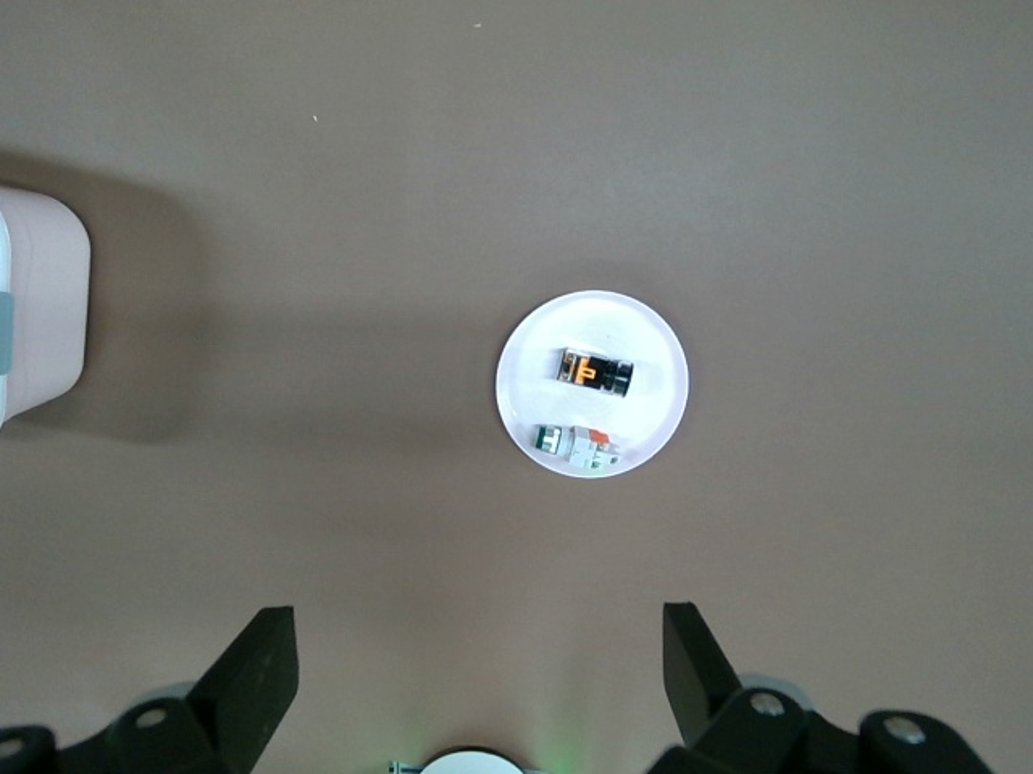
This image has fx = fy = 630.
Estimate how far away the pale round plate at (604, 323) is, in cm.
61.0
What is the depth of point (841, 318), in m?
0.600
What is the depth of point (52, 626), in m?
0.687
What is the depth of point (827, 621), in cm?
67.1
